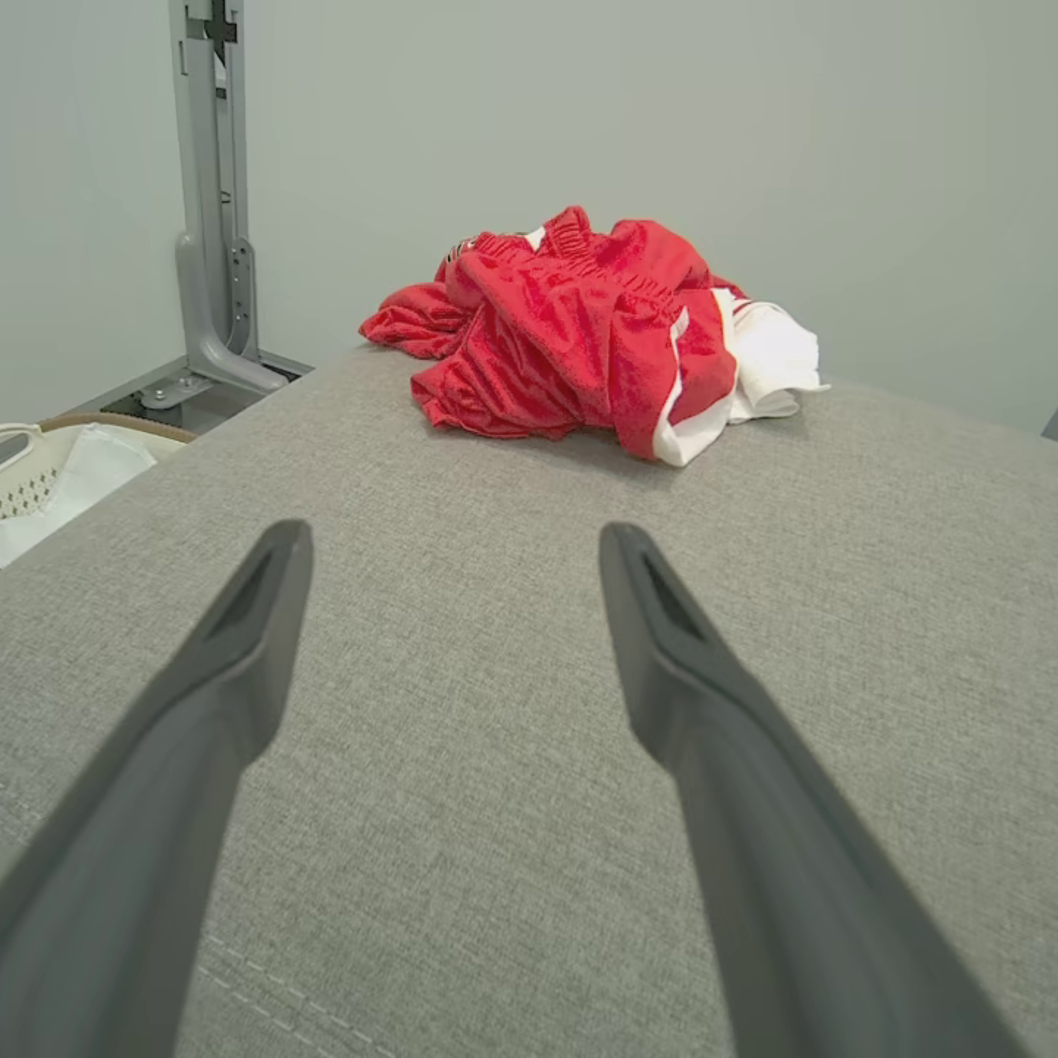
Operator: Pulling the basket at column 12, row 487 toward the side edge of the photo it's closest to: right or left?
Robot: Left
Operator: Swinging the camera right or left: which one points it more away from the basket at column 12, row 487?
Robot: Right
